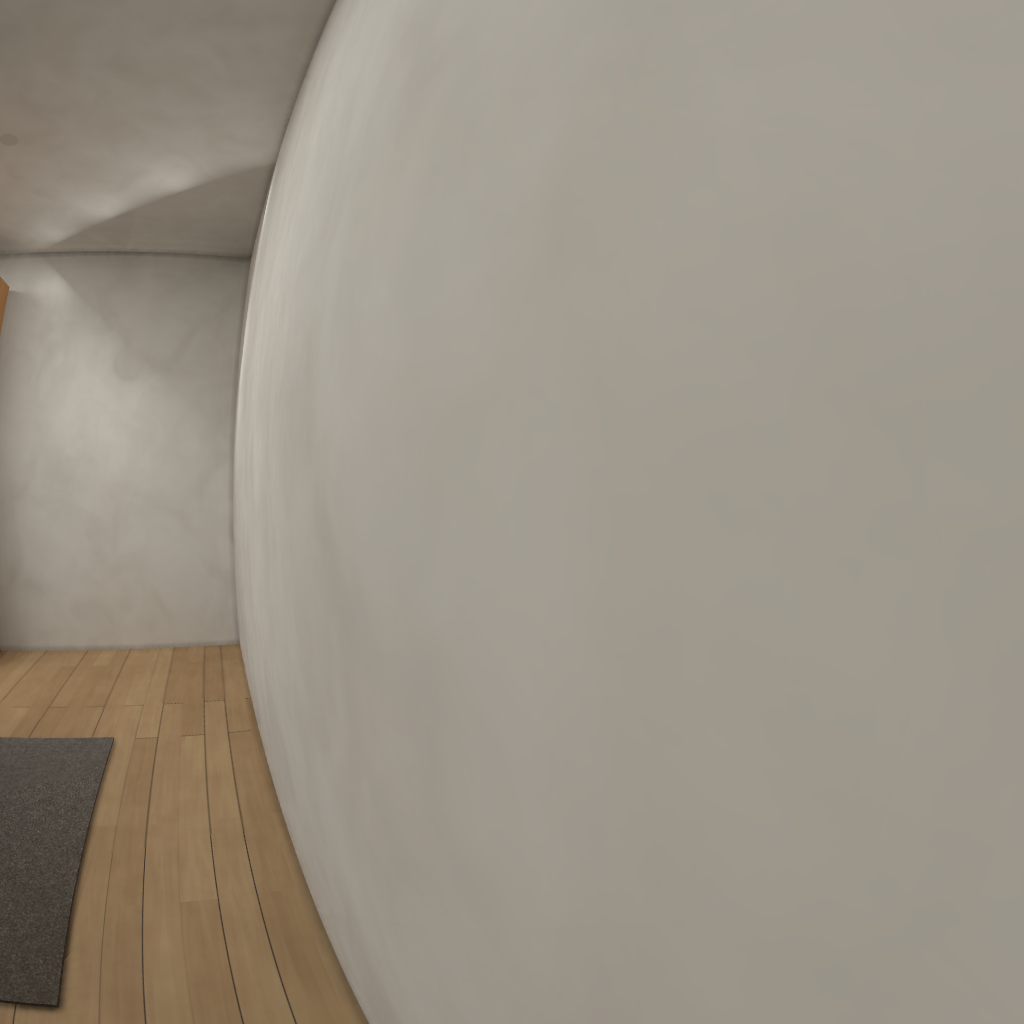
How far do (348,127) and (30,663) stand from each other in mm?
3930

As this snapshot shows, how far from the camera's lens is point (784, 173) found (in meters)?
0.10

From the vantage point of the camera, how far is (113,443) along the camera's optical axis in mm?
3038

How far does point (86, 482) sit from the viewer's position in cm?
293.7

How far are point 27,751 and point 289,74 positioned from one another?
10.532 ft

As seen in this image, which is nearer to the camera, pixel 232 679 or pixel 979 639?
pixel 979 639

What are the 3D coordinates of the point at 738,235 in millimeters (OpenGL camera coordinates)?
(59, 72, -117)

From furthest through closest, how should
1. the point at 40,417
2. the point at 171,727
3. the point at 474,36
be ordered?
the point at 40,417, the point at 171,727, the point at 474,36

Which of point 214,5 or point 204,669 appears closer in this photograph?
point 214,5

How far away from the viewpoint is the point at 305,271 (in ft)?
2.41

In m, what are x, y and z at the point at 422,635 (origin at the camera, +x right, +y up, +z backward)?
(-0.052, -0.072, -0.301)

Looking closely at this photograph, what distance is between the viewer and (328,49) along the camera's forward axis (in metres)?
1.02

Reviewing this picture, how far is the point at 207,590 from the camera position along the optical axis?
345.9 centimetres

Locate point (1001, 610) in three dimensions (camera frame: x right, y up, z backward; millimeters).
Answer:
(91, -18, -68)

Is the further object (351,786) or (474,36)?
(351,786)

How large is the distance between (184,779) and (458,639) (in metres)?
2.18

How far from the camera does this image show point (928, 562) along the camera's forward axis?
0.08m

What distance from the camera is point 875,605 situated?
9.2 centimetres

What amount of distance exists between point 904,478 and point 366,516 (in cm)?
36.3

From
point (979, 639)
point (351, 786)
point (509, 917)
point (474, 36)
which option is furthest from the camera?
point (351, 786)

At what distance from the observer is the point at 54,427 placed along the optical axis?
9.096 ft

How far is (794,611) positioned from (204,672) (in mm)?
3609

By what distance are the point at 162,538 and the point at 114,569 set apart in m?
0.45
